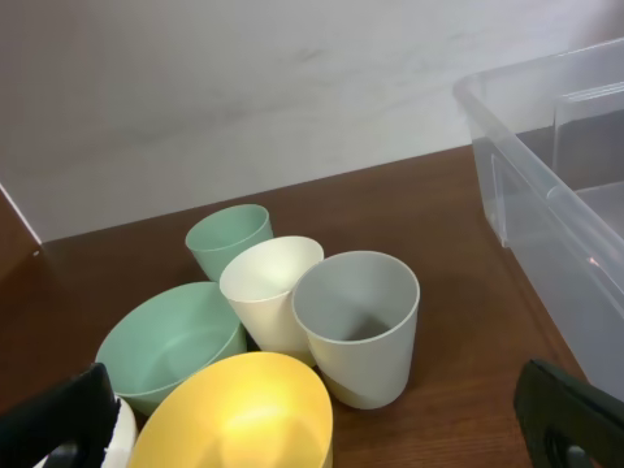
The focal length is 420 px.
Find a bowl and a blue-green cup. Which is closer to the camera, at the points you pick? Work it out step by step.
Bowl: pixel (245, 416), depth ≈ 29.0 cm
Blue-green cup: pixel (235, 228), depth ≈ 41.0 cm
Compare the depths: 29.0 < 41.0
Closer to the camera: bowl
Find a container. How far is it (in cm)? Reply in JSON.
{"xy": [602, 121], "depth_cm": 39.9}
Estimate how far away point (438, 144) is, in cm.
59.7
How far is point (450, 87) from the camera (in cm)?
55.6
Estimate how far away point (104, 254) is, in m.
0.607
